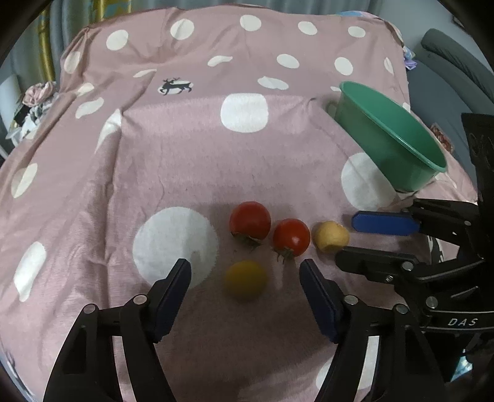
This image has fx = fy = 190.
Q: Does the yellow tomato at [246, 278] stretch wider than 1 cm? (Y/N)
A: Y
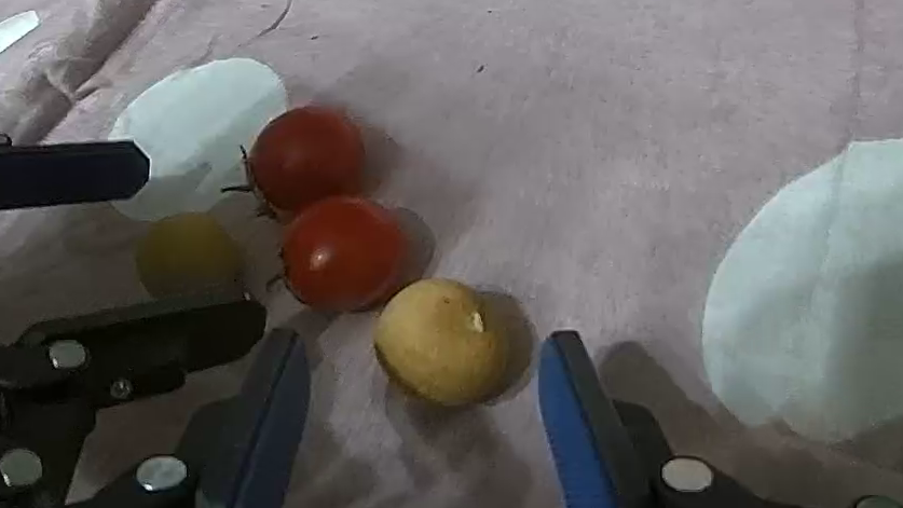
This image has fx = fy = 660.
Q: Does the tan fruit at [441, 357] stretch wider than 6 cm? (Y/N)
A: N
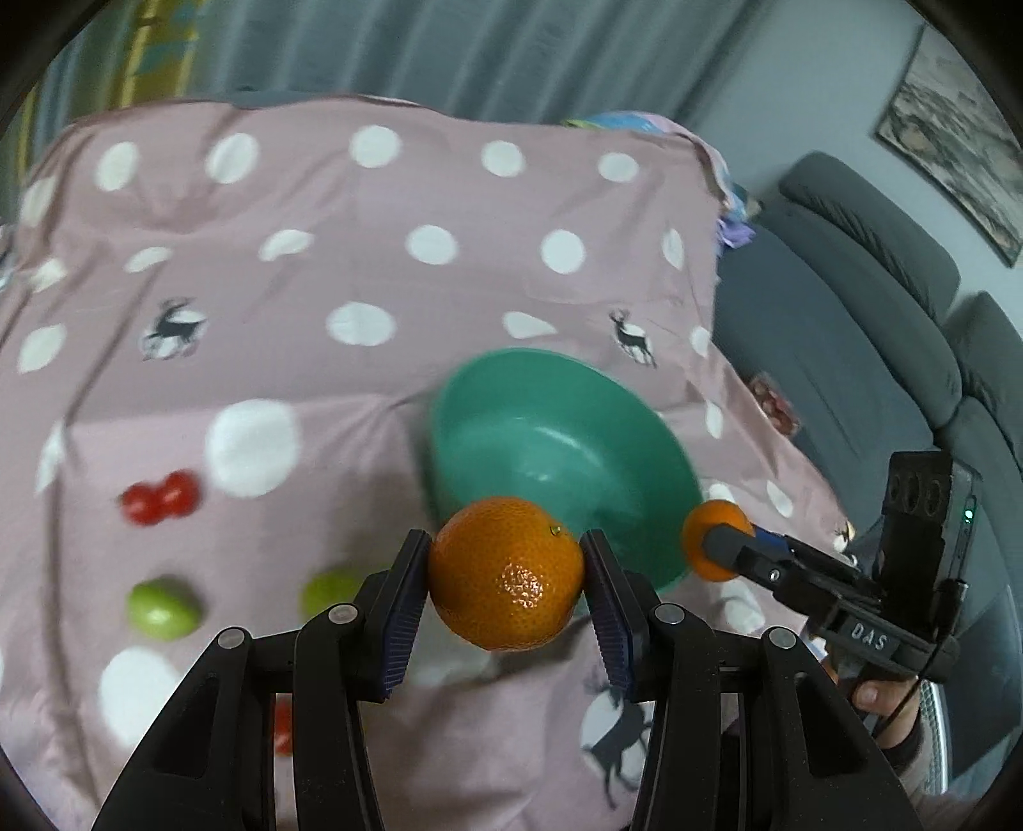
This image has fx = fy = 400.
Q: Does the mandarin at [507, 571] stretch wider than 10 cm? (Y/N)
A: N
